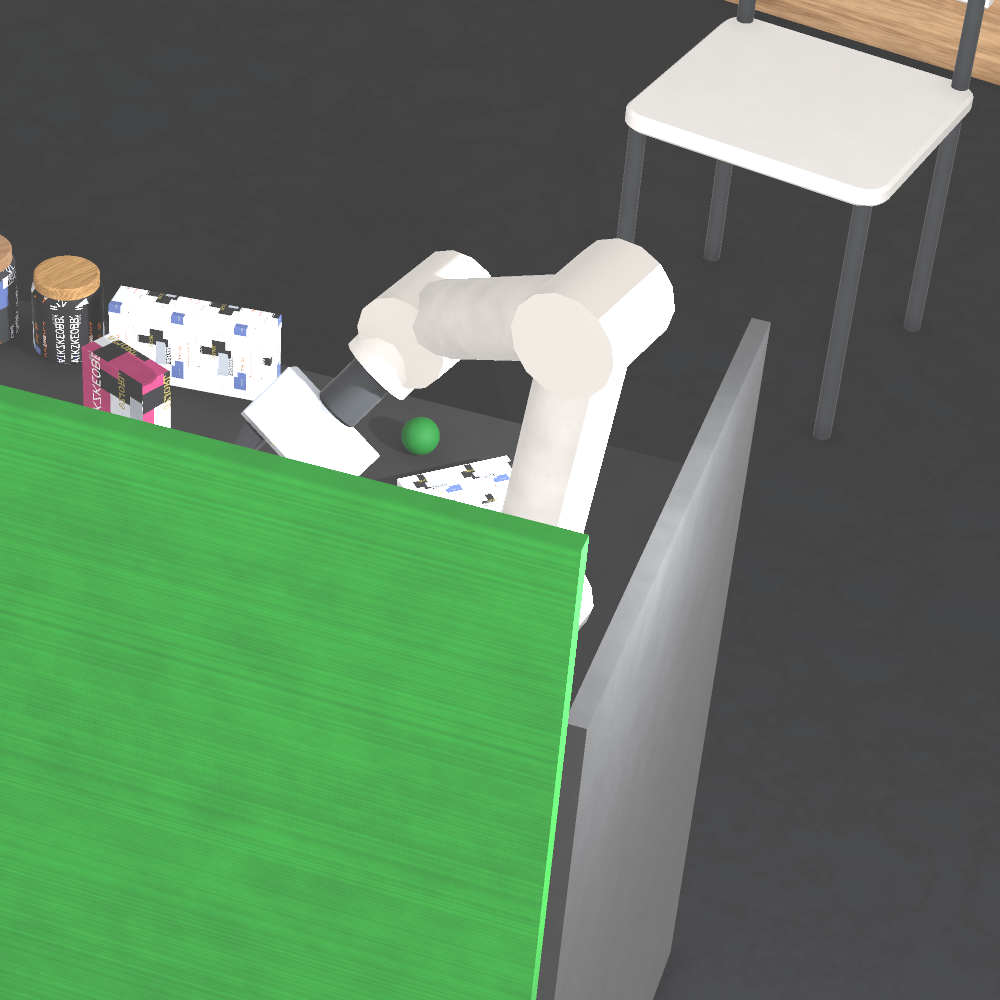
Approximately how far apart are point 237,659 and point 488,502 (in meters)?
0.55

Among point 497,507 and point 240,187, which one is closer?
point 497,507

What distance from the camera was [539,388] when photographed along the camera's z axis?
2058mm

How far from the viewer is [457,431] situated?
275.4 cm

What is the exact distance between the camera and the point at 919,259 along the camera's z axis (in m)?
4.27

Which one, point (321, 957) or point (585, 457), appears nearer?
point (585, 457)

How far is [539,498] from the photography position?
6.926 ft

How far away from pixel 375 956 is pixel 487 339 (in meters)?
0.56

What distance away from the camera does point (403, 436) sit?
269.9 centimetres

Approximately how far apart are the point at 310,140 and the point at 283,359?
28.19 inches

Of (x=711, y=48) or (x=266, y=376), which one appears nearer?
(x=266, y=376)

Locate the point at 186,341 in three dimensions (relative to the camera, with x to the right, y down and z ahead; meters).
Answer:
(-0.336, -0.170, 2.744)

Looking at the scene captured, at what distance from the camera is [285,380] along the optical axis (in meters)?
2.34

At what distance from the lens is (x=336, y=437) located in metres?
2.34

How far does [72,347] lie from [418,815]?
0.87 metres

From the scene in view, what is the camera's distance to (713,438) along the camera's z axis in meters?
2.44

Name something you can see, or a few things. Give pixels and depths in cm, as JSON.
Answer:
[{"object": "ball", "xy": [420, 435], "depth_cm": 268.8}, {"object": "box", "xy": [200, 340], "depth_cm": 273.9}]

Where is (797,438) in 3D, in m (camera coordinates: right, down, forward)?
(0.474, -0.098, 4.076)
